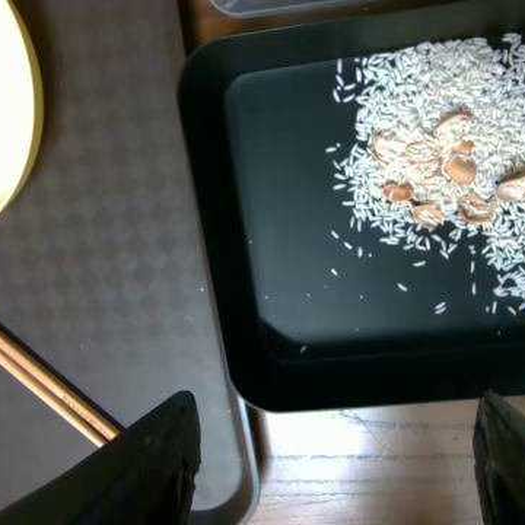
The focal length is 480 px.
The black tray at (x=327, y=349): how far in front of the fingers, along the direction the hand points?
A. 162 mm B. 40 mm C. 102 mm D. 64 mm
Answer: A
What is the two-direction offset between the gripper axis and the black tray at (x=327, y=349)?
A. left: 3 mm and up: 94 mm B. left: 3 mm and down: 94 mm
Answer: B
